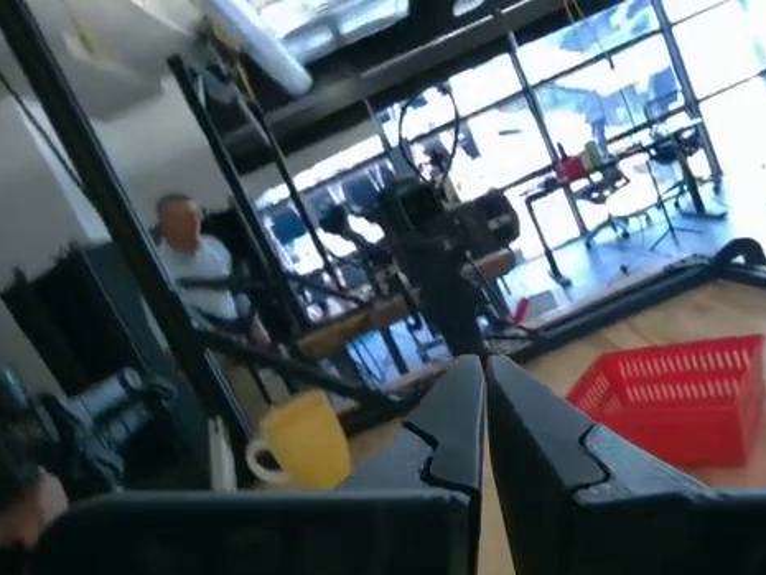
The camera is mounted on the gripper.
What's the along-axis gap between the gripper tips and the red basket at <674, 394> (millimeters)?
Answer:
Roughly 330 mm ahead of the tips.
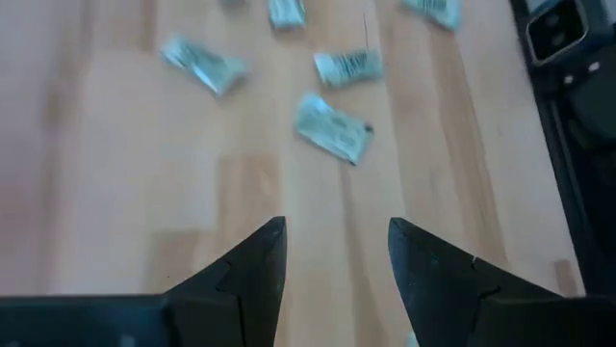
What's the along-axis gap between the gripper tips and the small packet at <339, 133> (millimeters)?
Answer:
Roughly 129 mm ahead of the tips.
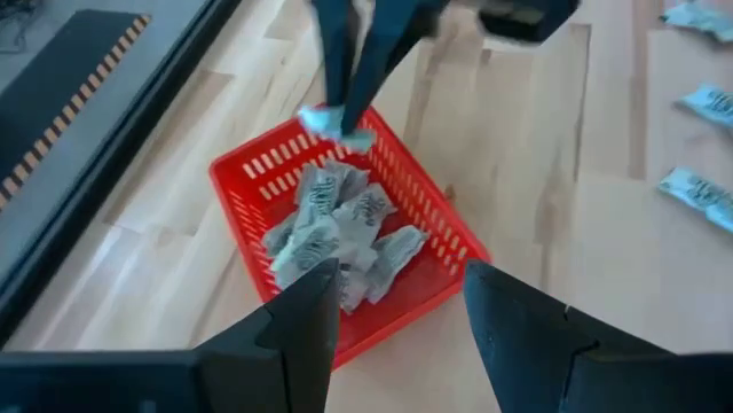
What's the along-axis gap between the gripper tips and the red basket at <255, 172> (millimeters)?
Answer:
Roughly 154 mm ahead of the tips.
